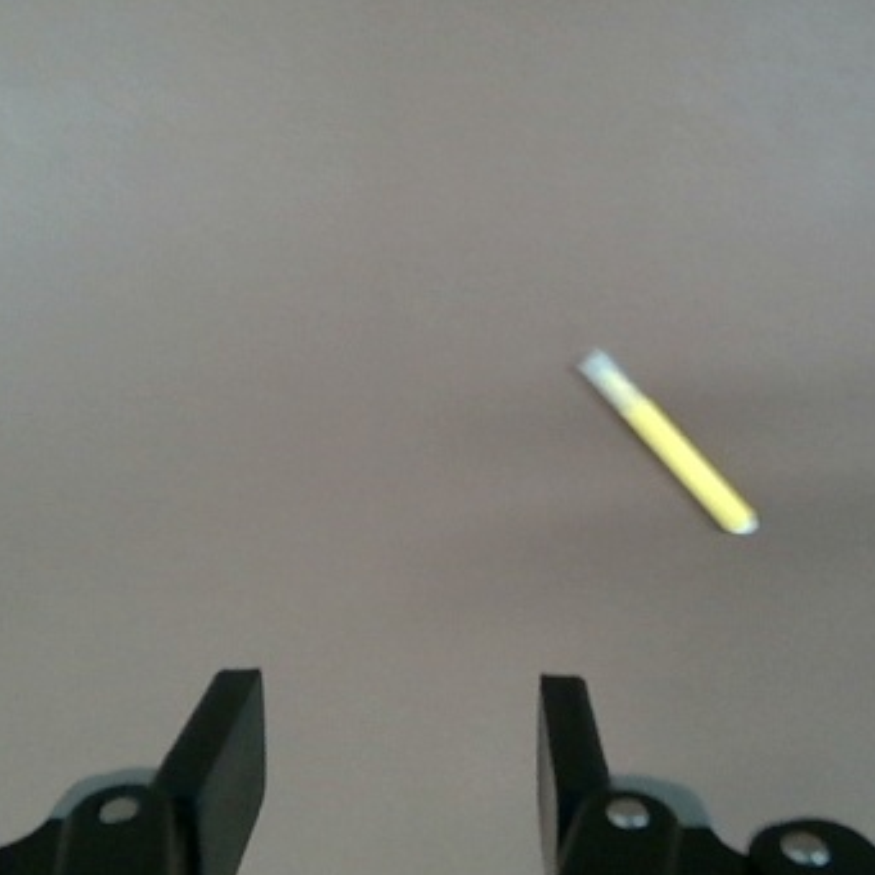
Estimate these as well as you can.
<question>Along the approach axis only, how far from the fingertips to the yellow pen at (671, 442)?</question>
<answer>roughly 365 mm</answer>
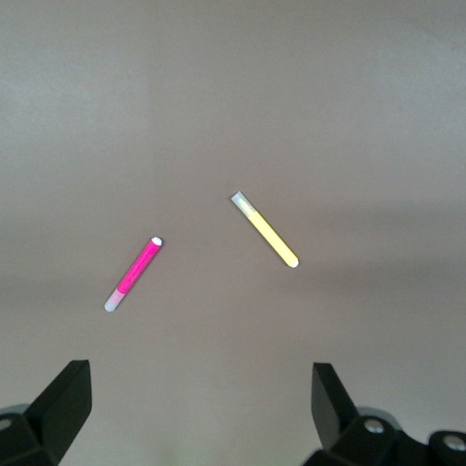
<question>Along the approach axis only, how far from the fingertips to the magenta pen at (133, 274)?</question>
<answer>roughly 372 mm</answer>
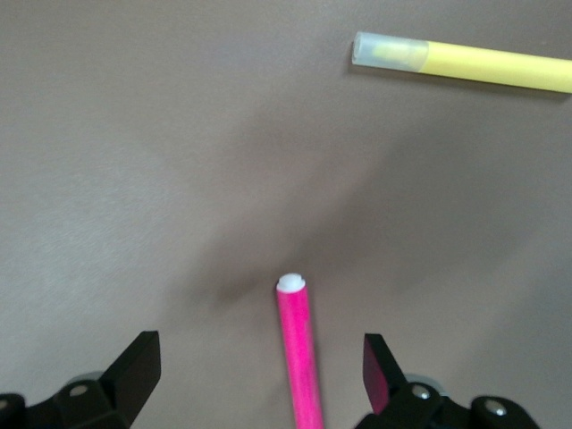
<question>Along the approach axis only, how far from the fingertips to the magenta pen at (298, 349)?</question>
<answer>roughly 28 mm</answer>
